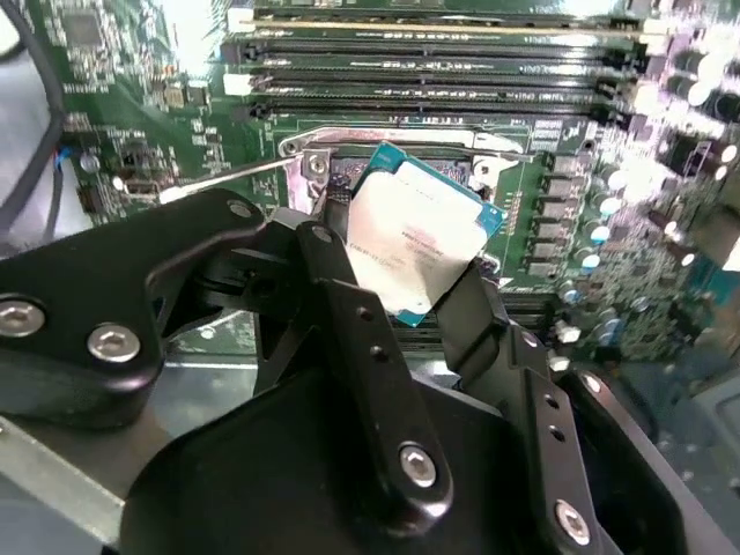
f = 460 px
depth to pixel (x=281, y=405):
7 centimeters
the cpu at (x=415, y=236) to pixel (x=638, y=416) dist:
17 centimeters
camera range gap pixel (x=148, y=84) over the cpu at (x=415, y=236):
4 centimeters
nearer item, pixel (x=481, y=47) vs pixel (x=638, y=416):
pixel (x=481, y=47)
